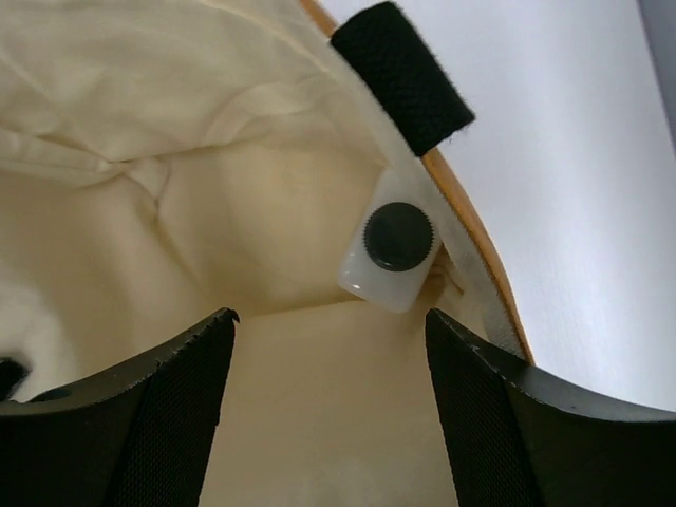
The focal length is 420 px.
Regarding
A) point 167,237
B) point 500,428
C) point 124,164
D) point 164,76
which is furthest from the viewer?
point 167,237

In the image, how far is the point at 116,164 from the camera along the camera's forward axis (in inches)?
12.80

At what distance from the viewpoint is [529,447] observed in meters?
0.069

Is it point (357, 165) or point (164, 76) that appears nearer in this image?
point (164, 76)

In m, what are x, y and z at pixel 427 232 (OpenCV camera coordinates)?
(0.045, -0.012, 0.207)

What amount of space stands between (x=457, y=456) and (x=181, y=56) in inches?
10.05

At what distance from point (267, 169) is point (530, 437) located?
1.136 ft

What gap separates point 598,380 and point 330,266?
0.260 m

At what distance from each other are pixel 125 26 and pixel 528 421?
0.843ft

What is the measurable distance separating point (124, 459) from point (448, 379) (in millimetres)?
83

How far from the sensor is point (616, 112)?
0.366 m

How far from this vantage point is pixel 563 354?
36.7 cm

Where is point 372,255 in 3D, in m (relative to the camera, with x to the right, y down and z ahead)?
(0.017, -0.001, 0.211)

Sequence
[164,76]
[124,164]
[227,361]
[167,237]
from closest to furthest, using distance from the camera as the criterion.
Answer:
[227,361] < [164,76] < [124,164] < [167,237]

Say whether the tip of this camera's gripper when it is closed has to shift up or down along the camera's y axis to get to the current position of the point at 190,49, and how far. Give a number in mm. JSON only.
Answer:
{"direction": "up", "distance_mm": 142}

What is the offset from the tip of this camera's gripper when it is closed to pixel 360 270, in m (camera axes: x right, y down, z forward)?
(0.016, -0.013, 0.074)

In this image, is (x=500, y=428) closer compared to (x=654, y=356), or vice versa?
(x=500, y=428)

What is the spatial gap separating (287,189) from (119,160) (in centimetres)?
13.9

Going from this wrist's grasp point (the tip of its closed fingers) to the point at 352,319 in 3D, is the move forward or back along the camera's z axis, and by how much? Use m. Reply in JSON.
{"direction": "forward", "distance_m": 0.158}

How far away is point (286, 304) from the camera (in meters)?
0.387

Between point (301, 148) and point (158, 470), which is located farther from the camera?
point (301, 148)

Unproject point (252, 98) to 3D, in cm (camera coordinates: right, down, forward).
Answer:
(-6.2, -11.5, 29.9)

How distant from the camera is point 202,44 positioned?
23.9 centimetres

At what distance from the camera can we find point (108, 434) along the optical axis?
0.066 m

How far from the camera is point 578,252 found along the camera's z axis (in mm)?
368

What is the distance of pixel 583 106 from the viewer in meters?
0.369

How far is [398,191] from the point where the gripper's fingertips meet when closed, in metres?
0.098
